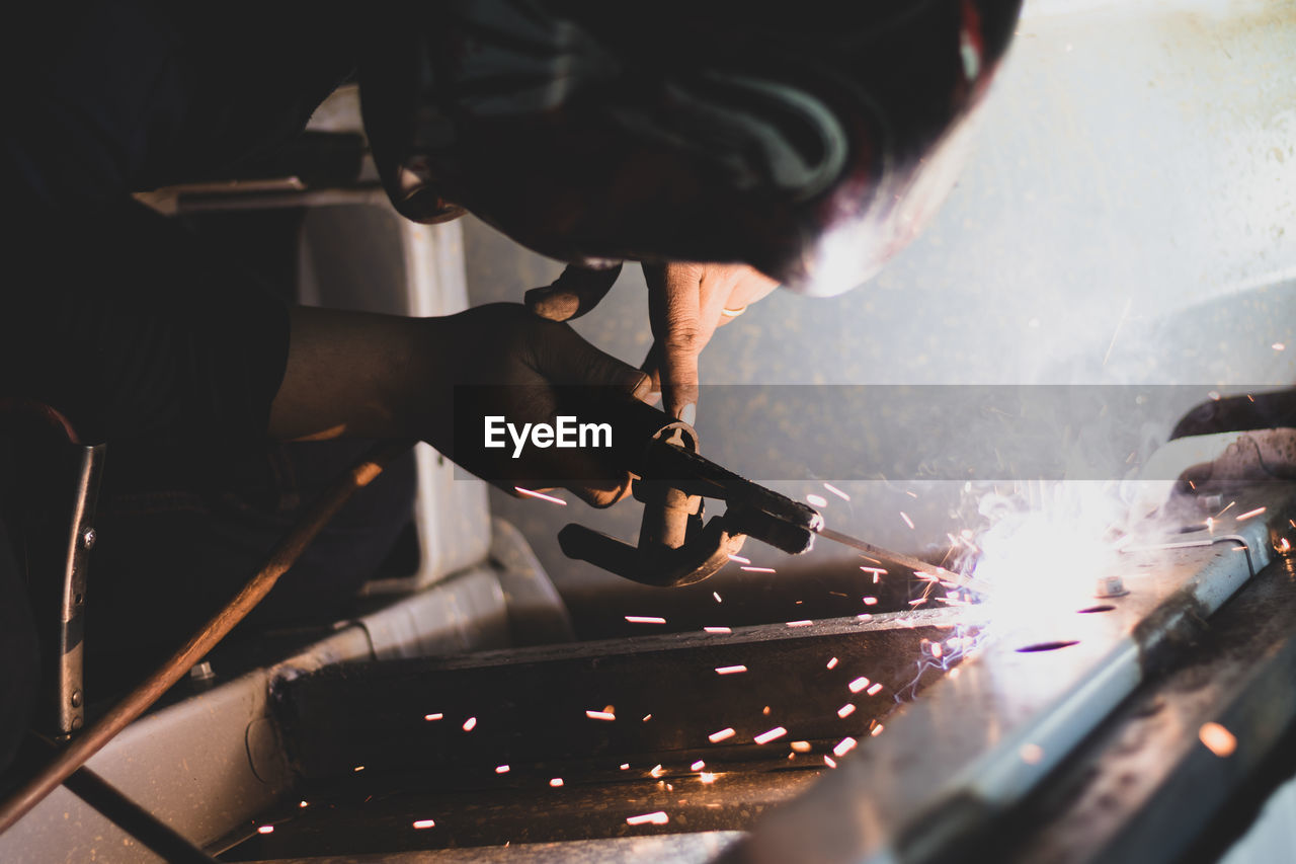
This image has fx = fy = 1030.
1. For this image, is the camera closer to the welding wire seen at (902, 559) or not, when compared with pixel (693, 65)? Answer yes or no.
No.
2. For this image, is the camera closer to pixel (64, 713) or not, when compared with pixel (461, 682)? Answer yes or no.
Yes.
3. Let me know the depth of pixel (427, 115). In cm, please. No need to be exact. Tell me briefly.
Looking through the camera, pixel (427, 115) is about 36cm away.
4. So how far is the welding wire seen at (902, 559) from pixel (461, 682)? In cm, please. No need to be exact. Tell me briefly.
The welding wire seen at (902, 559) and pixel (461, 682) sit about 26cm from each other.
